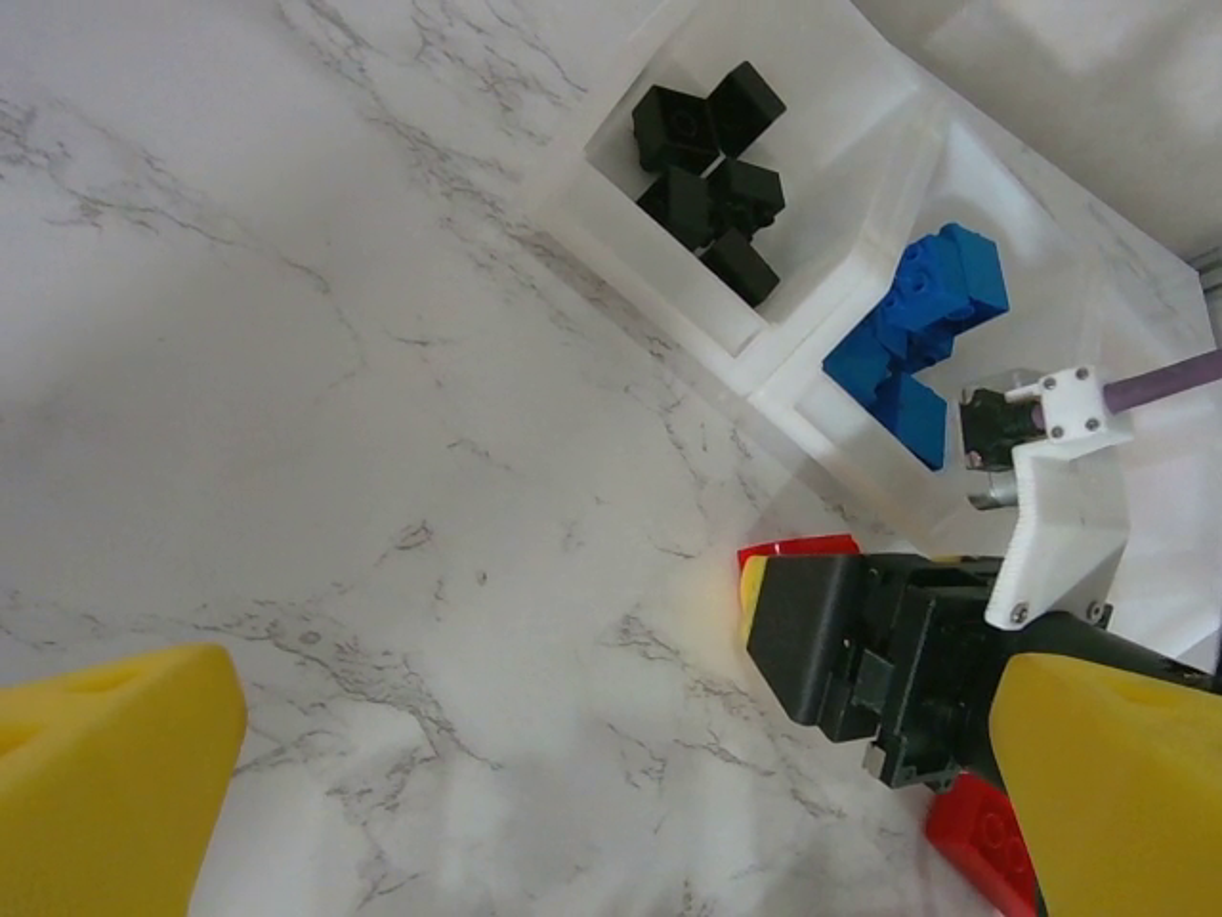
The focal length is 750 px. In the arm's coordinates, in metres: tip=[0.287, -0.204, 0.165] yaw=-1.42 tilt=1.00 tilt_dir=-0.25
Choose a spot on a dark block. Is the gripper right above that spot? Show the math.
Dark block: at (745, 104)
Going straight down, the gripper lands at: (343, 716)
Error right in the image ~ 0.141 m
Error up in the image ~ 0.281 m
Image right, in the arm's axes = (cos(yaw), sin(yaw)) = (cos(-1.42), sin(-1.42)) = (0.150, -0.989)
Image up, in the arm's axes = (-sin(yaw), cos(yaw)) = (0.989, 0.150)
Move = error right * image right + error up * image up = 0.141 * (0.150, -0.989) + 0.281 * (0.989, 0.150) = (0.299, -0.097) m
New position = tip + move = (0.287, -0.204) + (0.299, -0.097) = (0.586, -0.301) m
Distance to move = sqrt(0.299**2 + (-0.097)**2) = 0.314 m
Lined up (within 0.02 m)? 0.314 >= 0.02, so no
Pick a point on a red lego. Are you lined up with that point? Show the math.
Red lego: at (974, 831)
Going straight down, the gripper lands at: (343, 716)
Error right in the image ~ 0.248 m
Error up in the image ~ -0.038 m
Image right, in the arm's axes = (cos(yaw), sin(yaw)) = (cos(-1.42), sin(-1.42)) = (0.150, -0.989)
Image up, in the arm's axes = (-sin(yaw), cos(yaw)) = (0.989, 0.150)
Move = error right * image right + error up * image up = 0.248 * (0.150, -0.989) + (-0.038) * (0.989, 0.150) = (0.000, -0.251) m
New position = tip + move = (0.287, -0.204) + (0.000, -0.251) = (0.287, -0.455) m
Distance to move = sqrt(0.000**2 + (-0.251)**2) = 0.251 m
Lined up (within 0.02 m)? 0.251 >= 0.02, so no
